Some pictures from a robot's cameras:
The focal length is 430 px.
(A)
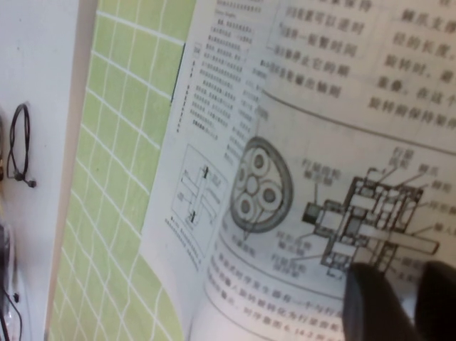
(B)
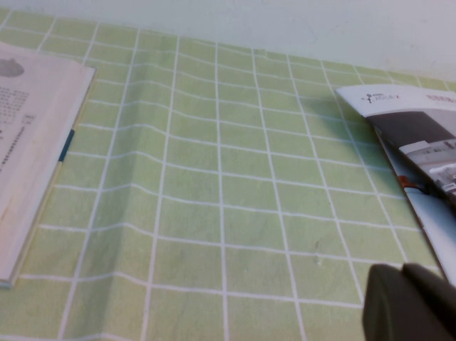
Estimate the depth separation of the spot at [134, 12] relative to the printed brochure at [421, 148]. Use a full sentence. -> How much farther the spot at [134, 12] is than the printed brochure at [421, 148] from the camera: 11.2 cm.
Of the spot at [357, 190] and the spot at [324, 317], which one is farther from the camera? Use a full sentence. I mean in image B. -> When the spot at [324, 317] and the spot at [357, 190] are compared by camera distance, the farther is the spot at [357, 190].
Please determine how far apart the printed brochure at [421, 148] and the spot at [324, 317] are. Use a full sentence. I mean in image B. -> A straight line from the printed brochure at [421, 148] to the spot at [324, 317] would be 21.7 cm long.
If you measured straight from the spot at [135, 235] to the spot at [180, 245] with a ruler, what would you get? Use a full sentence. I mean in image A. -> The spot at [135, 235] and the spot at [180, 245] are 8.3 cm apart.
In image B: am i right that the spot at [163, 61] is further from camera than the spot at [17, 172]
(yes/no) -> yes
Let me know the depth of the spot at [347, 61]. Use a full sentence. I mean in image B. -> Measured from the camera, the spot at [347, 61] is 61.2 cm away.
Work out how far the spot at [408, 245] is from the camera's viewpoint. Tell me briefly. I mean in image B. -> The spot at [408, 245] sits 37.3 cm from the camera.
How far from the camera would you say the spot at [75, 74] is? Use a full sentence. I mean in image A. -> The distance from the camera to the spot at [75, 74] is 51.0 cm.
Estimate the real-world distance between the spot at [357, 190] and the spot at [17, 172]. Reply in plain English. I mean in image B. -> Straight-line distance, the spot at [357, 190] to the spot at [17, 172]: 29.5 cm.
